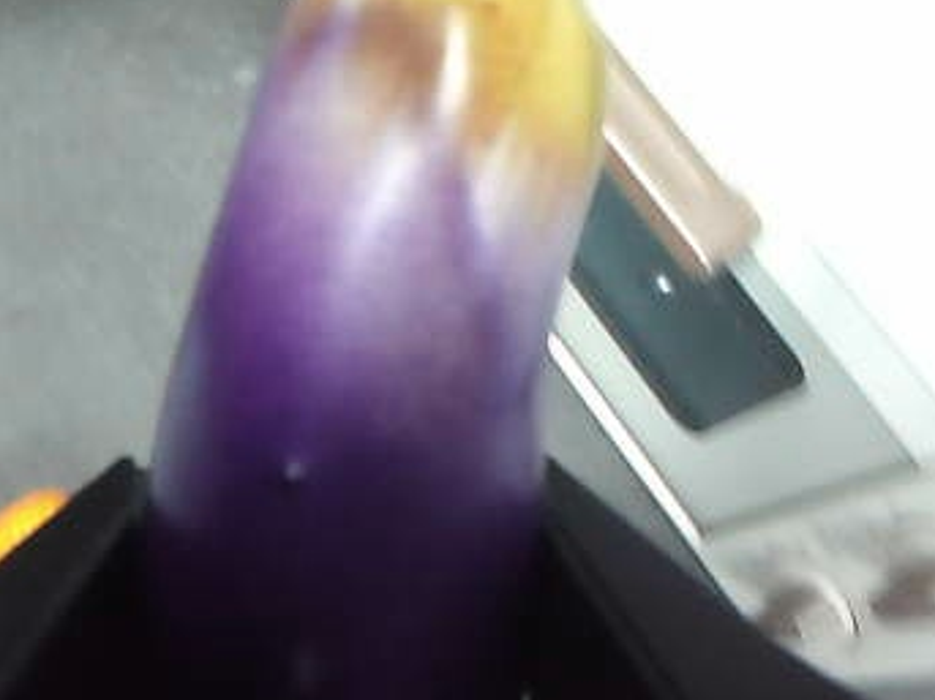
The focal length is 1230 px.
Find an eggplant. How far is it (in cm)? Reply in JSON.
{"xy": [344, 475], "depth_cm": 8.4}
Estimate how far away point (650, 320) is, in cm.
44.1
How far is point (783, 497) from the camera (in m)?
0.419
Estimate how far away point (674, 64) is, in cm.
35.5
